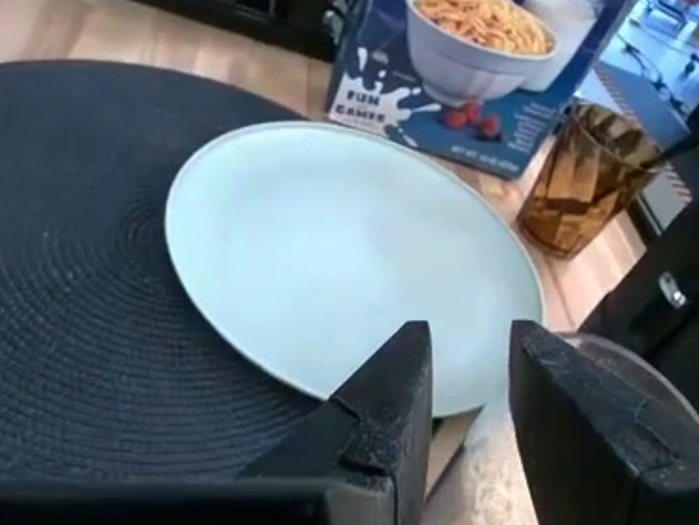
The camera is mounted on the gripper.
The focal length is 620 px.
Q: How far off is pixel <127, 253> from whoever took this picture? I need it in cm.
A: 37.7
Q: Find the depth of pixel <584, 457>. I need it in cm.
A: 6.9
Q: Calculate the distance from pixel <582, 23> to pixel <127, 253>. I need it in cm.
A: 37.7
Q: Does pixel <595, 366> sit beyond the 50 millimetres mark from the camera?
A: Yep
